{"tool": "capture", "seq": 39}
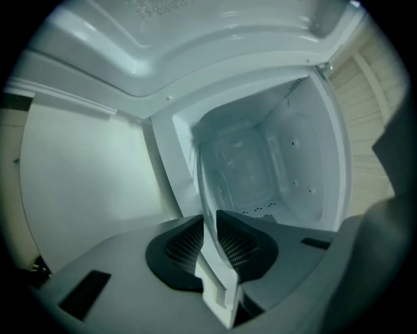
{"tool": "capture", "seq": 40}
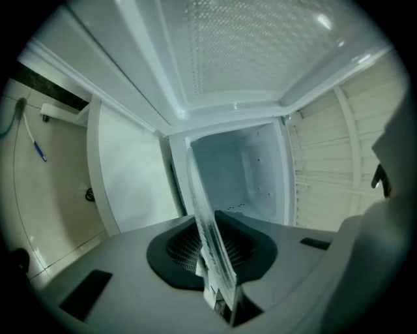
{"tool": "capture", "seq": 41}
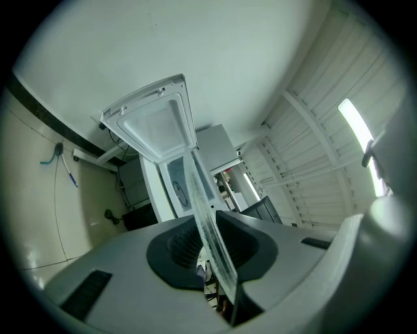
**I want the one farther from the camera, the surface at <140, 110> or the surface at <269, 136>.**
the surface at <269, 136>

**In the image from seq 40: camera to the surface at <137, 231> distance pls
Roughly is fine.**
about 6 centimeters

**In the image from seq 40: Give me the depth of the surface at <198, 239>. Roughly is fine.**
about 9 centimeters

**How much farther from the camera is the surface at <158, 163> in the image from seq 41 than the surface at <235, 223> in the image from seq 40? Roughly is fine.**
43 centimeters

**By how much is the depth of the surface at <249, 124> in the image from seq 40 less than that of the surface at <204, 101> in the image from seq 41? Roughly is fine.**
75 centimeters

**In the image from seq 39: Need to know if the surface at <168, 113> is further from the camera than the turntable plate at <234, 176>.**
no

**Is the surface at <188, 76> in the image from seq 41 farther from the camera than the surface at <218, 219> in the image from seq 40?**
yes

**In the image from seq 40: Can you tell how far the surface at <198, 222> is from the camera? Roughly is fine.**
about 9 centimeters

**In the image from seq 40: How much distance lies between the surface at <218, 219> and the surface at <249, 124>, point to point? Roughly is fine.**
about 17 centimeters

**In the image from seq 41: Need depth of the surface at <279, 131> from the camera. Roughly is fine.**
about 189 centimeters

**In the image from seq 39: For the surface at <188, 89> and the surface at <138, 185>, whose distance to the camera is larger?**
the surface at <138, 185>

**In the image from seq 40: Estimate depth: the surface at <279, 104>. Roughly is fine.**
about 12 centimeters

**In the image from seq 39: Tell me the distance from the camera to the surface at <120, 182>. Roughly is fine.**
about 8 centimeters

